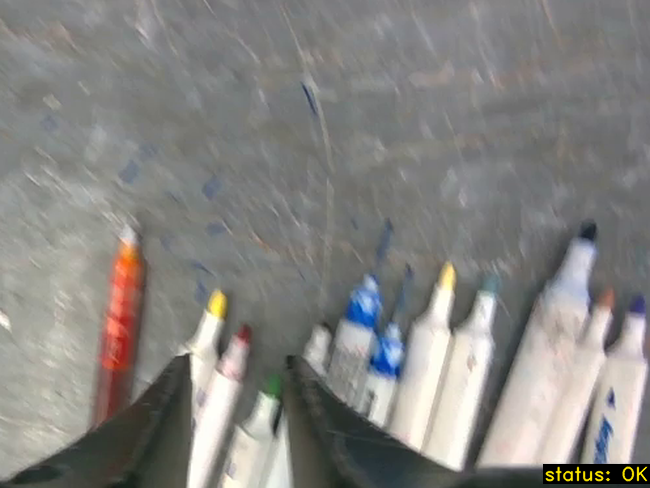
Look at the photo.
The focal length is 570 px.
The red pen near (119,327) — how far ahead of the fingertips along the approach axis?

approximately 29 mm

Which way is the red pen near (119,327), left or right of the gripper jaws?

left

